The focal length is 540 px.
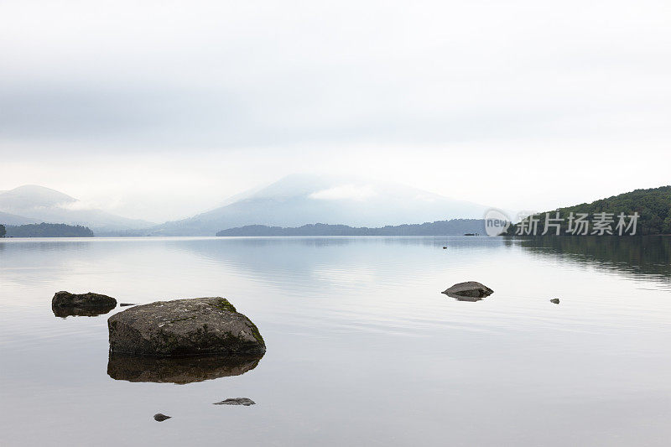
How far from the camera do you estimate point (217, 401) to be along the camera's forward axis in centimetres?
1524

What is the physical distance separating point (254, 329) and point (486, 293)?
24.5 meters

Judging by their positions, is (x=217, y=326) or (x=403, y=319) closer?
(x=217, y=326)

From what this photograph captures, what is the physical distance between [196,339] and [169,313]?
1.81 metres

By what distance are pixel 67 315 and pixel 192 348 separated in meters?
14.8

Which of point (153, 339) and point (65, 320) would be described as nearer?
point (153, 339)

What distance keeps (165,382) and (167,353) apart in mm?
3636

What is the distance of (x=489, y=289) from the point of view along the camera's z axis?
43.0 m

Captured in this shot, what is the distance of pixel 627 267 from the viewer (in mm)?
68500

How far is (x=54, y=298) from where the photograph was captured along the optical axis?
34.8 meters

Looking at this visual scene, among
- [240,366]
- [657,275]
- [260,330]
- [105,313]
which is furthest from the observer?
[657,275]

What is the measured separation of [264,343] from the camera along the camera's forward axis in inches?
895

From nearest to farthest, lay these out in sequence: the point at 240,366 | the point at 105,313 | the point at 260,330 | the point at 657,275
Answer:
1. the point at 240,366
2. the point at 260,330
3. the point at 105,313
4. the point at 657,275

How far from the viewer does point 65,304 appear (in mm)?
34719

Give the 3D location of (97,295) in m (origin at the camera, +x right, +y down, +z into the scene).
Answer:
(-16.08, 4.88, 36.38)

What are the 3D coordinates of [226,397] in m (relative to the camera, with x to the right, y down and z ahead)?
(-3.18, 5.07, 15.65)

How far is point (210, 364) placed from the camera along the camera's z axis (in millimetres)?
19766

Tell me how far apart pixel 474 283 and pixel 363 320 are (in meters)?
15.6

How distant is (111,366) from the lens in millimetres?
19453

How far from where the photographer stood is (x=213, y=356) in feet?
69.1

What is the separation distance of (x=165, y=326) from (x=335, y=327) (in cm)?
958

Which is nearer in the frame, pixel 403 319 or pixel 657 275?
pixel 403 319

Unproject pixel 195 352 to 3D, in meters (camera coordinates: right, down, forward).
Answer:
(-5.54, 5.09, 21.20)
